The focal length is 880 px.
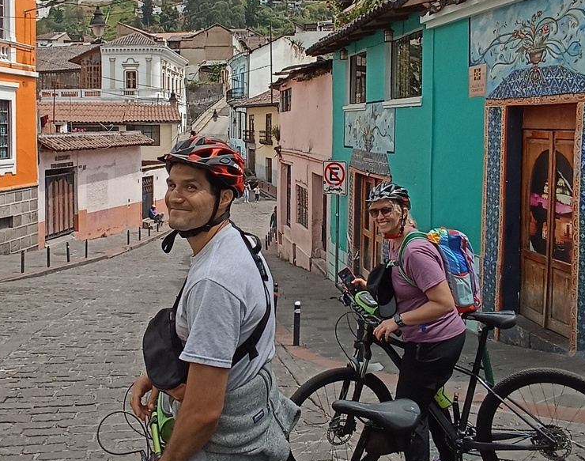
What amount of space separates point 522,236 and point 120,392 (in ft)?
17.6

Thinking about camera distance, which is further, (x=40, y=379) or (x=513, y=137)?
(x=513, y=137)

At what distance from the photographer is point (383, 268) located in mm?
4726

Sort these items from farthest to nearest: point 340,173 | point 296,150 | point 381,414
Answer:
point 296,150 > point 340,173 > point 381,414

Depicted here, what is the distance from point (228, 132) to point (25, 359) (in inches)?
2368

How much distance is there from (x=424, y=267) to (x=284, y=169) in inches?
852

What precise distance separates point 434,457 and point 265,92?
49.9 meters

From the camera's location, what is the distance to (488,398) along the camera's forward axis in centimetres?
475

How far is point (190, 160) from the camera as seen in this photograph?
9.05 ft

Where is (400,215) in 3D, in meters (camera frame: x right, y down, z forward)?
(0.57, -0.08, 4.71)

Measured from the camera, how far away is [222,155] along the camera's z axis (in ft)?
9.23

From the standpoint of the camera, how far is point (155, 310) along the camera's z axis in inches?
522

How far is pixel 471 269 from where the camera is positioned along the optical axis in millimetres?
5005

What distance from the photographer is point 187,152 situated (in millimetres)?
2794

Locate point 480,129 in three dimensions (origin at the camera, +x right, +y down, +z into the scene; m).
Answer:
(2.34, -1.26, 11.27)

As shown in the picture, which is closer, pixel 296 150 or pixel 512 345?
pixel 512 345

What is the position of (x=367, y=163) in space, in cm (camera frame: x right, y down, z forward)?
(135, -120, 1603)

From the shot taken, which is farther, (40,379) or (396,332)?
(40,379)

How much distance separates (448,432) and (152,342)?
7.89 feet

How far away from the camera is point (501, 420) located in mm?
4735

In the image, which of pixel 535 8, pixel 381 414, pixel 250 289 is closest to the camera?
pixel 250 289

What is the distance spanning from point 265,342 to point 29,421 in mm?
4529

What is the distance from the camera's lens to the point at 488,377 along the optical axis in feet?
16.4
